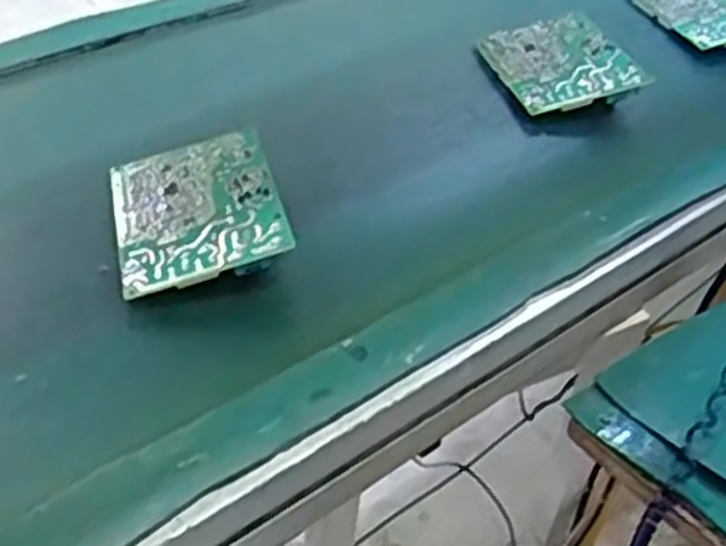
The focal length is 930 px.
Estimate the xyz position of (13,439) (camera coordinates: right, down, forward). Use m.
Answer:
(-0.169, 0.081, 0.456)

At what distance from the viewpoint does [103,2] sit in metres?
2.568

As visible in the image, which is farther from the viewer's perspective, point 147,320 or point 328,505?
point 147,320

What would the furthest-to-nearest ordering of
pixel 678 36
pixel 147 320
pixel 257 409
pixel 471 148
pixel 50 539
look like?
pixel 678 36, pixel 471 148, pixel 147 320, pixel 257 409, pixel 50 539

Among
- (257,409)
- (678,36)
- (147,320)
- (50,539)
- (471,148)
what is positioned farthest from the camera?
(678,36)

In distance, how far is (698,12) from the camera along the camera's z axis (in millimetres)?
853

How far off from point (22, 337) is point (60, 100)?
9.80 inches

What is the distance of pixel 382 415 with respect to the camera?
48.3 cm

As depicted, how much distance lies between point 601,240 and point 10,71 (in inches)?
18.27

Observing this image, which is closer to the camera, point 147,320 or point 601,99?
point 147,320

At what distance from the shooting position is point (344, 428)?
18.43 inches

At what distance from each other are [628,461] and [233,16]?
0.500 metres

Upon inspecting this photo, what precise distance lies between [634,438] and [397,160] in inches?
10.96

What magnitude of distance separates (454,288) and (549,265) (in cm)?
6.5

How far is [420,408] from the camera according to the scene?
0.503m

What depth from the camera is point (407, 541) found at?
51.25 inches

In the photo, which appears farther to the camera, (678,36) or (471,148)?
(678,36)

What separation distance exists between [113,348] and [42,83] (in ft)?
0.986

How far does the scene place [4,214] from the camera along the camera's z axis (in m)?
0.606

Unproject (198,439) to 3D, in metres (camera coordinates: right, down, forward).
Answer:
(-0.079, 0.081, 0.454)

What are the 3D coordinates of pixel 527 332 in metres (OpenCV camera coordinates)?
(0.097, 0.035, 0.549)

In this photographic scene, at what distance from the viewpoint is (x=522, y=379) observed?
59.1 cm

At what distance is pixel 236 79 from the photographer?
73.4 cm
